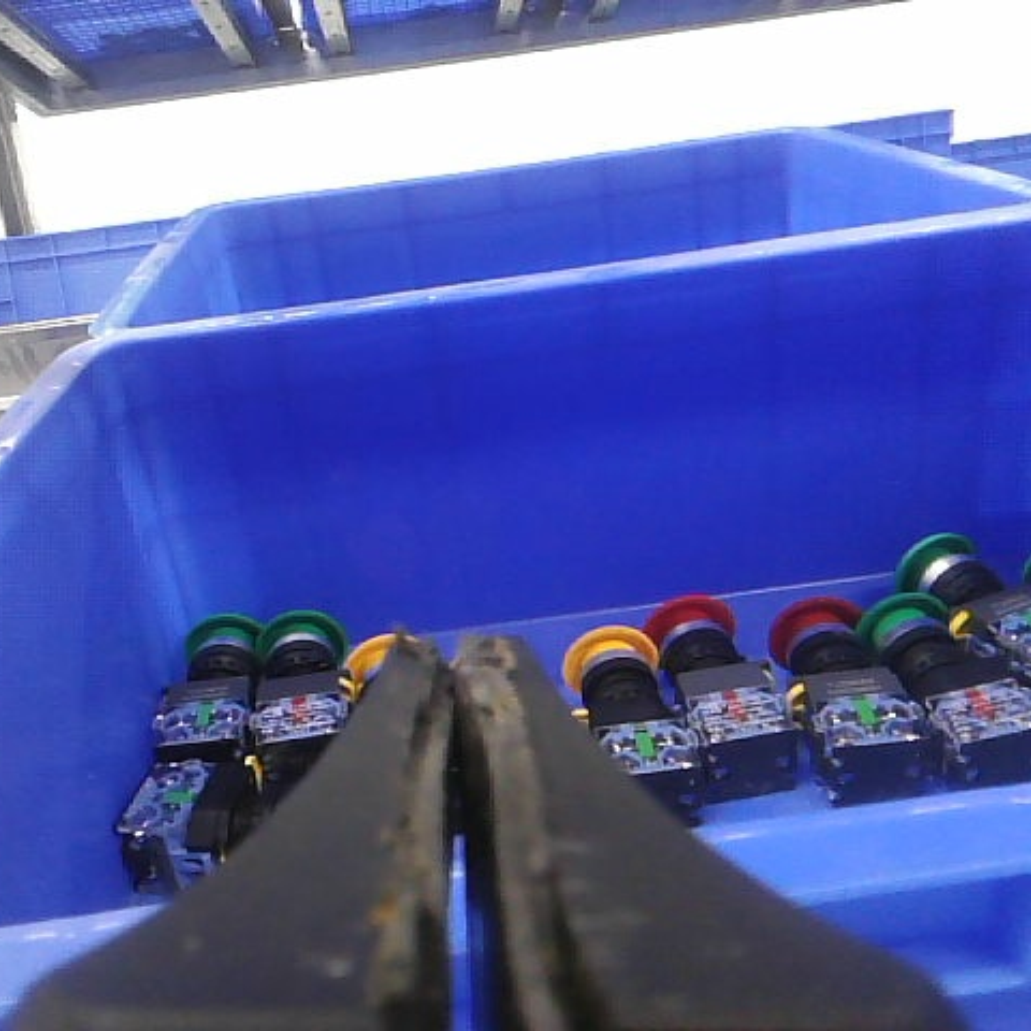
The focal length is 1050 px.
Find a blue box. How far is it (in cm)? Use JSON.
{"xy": [288, 252], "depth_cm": 72.9}
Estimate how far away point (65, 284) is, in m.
1.433
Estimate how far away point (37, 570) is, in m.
0.324
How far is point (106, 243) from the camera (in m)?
1.415
